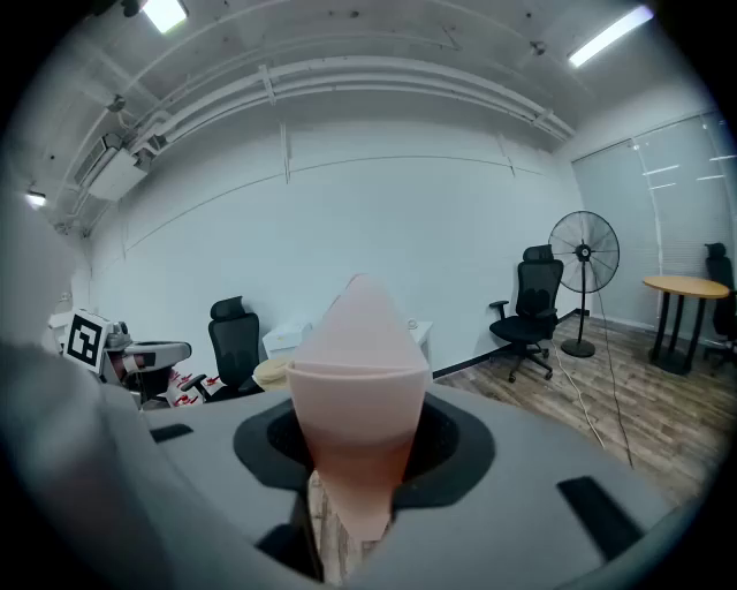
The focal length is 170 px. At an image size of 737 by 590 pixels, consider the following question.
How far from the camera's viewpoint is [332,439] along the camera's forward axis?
62 mm

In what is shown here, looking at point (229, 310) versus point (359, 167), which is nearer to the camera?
point (229, 310)

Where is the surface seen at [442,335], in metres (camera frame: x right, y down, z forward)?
(0.735, 0.431, 1.605)

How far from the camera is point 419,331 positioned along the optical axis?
974mm

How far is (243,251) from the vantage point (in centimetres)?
136.6

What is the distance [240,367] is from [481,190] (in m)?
2.892

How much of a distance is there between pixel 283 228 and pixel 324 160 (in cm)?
74.3

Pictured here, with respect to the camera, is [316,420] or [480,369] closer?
[316,420]

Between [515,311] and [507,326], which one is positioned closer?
[507,326]

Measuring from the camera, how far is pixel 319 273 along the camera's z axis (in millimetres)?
1449

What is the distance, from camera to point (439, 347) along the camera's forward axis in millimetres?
1612

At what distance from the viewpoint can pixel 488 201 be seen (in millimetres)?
1548

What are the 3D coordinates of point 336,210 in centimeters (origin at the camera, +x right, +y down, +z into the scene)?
(-27.0, -71.1, 142.1)

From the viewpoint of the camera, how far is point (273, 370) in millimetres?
644

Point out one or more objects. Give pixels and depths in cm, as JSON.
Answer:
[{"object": "folder", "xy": [358, 382], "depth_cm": 5.8}]

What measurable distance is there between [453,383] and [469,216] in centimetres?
167.9

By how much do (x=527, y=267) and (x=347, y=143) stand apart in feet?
7.373

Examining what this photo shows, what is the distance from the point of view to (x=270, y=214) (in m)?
1.364
